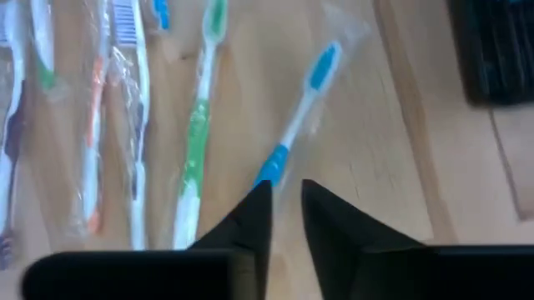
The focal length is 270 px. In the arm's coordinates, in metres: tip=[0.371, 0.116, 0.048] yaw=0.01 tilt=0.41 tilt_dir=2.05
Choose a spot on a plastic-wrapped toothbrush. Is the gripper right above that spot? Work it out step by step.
Plastic-wrapped toothbrush: pixel (13, 132)
Where the gripper would land: (301, 178)
Offset right in the image ~ -0.197 m
Offset up in the image ~ 0.029 m
Image right, in the arm's axes = (cos(yaw), sin(yaw)) = (cos(0.01), sin(0.01)) = (1.000, 0.010)
Image up, in the arm's axes = (-sin(yaw), cos(yaw)) = (-0.010, 1.000)
Move = offset right * image right + offset up * image up = -0.197 * (1.000, 0.010) + 0.029 * (-0.010, 1.000) = (-0.197, 0.027) m
New position = tip + move = (0.371, 0.116) + (-0.197, 0.027) = (0.174, 0.143) m
Distance to move = sqrt((-0.197)**2 + 0.027**2) = 0.199 m
Lined up (within 0.02 m)? 0.199 >= 0.02, so no
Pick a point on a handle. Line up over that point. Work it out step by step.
Handle: pixel (271, 172)
Where the gripper would land: (301, 178)
Offset right in the image ~ -0.017 m
Offset up in the image ~ 0.004 m
Image right, in the arm's axes = (cos(yaw), sin(yaw)) = (cos(0.01), sin(0.01)) = (1.000, 0.010)
Image up, in the arm's axes = (-sin(yaw), cos(yaw)) = (-0.010, 1.000)
Move = offset right * image right + offset up * image up = -0.017 * (1.000, 0.010) + 0.004 * (-0.010, 1.000) = (-0.017, 0.004) m
New position = tip + move = (0.371, 0.116) + (-0.017, 0.004) = (0.354, 0.120) m
Distance to move = sqrt((-0.017)**2 + 0.004**2) = 0.017 m
Lined up before the move (within 0.02 m)? 0.017 < 0.02, so yes
